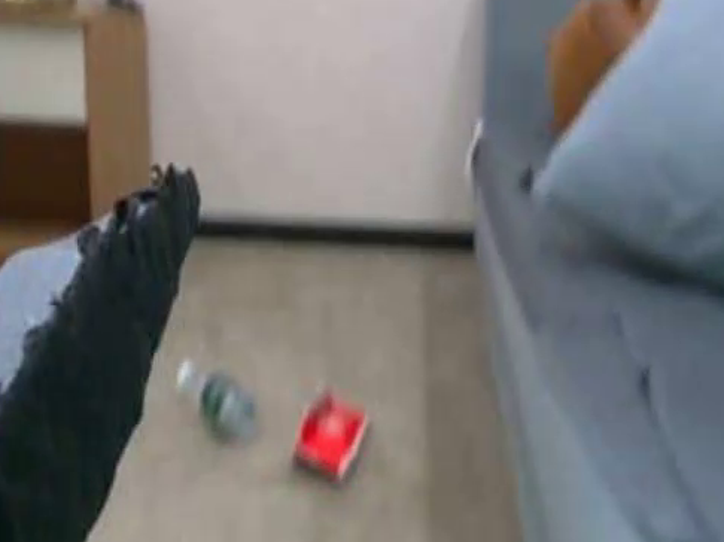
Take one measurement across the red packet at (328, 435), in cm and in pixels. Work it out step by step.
True size ~ 9.1 cm
Edge pixels: (302, 423), (360, 450)
Size in the image = sqrt((360 - 302)**2 + (450 - 423)**2) = 64 px
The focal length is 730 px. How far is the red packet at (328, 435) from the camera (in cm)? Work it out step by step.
Depth = focal length * true size / size in the image = 730 * 9.1 / 64 = 103.8 cm
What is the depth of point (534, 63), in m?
1.66
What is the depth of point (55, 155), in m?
1.74
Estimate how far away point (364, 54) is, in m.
1.80
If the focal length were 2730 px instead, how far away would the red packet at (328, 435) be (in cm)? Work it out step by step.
Depth = focal length * true size / size in the image = 2730 * 9.1 / 64 = 388.2 cm
